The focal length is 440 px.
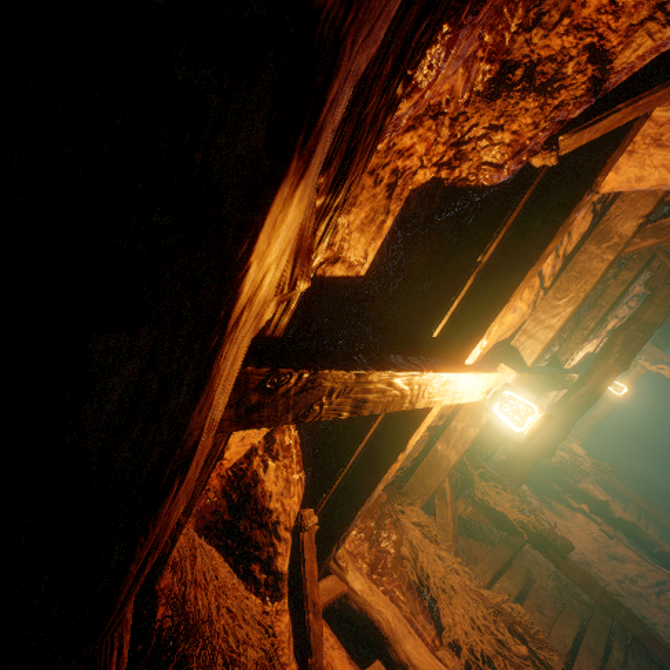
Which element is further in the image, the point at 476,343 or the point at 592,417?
the point at 592,417

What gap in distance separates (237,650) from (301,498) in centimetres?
132

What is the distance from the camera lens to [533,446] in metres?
6.47

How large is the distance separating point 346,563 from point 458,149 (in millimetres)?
3297

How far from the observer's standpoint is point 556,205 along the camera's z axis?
274 cm

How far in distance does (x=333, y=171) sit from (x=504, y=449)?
342 inches

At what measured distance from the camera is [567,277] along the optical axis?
13.9ft

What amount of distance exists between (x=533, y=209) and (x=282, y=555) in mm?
2745

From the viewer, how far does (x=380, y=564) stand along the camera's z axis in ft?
14.1

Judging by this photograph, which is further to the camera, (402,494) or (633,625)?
(633,625)

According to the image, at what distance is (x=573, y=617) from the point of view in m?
5.37

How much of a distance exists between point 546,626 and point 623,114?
585 cm

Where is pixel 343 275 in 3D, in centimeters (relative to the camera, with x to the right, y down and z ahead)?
(3, -29, 227)

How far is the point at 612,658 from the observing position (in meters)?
5.07

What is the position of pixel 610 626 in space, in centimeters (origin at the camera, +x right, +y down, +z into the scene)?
(351, 376, 564)

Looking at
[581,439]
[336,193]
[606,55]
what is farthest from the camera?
[581,439]

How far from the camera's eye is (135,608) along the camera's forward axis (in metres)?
1.93

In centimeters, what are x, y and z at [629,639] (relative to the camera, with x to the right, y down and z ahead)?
(408, 426, 613)

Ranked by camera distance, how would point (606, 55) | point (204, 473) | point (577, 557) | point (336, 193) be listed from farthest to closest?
point (577, 557) → point (606, 55) → point (204, 473) → point (336, 193)

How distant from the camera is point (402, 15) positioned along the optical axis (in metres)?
1.21

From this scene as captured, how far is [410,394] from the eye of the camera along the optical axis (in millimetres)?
2434

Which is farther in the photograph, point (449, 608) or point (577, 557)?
point (577, 557)

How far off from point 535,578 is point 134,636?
604cm
